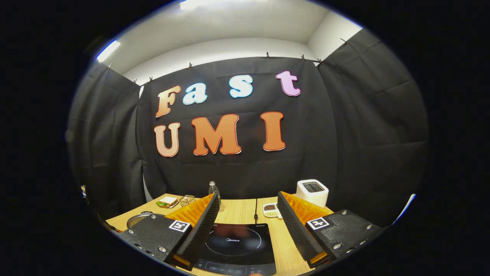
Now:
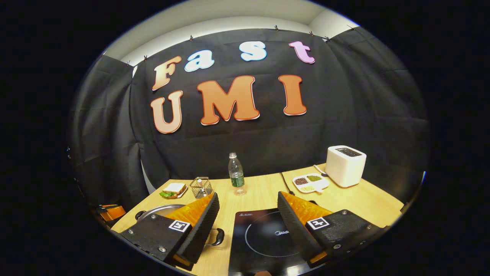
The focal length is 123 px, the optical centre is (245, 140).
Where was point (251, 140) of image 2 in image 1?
[233, 170]
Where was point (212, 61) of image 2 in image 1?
[205, 96]
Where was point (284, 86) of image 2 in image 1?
[265, 124]
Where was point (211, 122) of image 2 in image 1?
[201, 153]
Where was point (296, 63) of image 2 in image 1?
[280, 98]
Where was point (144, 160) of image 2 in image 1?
[146, 175]
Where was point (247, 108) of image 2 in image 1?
[231, 144]
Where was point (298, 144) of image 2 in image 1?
[275, 175]
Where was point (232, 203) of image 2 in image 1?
hidden
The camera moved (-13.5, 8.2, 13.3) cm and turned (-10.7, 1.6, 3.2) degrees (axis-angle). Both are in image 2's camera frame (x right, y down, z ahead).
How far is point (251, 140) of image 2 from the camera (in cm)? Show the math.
In image 1: (233, 170)
Lens distortion: small
With the camera's turn undone = (233, 170) rotated by (10.7, -1.6, -3.2) degrees = (231, 147)
Disparity in x = 231 - 251 = -20 px
Pixels from centre = 231 - 245 = -14 px
Depth = (focal length × move right - pixels from centre × move ahead) / disparity = (123 × (-13.5) - (-14) × 13.3) / (-20) = (-1660.5 - (-186.2)) / (-20) = -1474.3 / (-20) = 73.7 cm
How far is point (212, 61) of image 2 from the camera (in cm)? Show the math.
In image 1: (205, 96)
Lens distortion: too large to triangulate
Estimated depth ≈ 63.3 cm
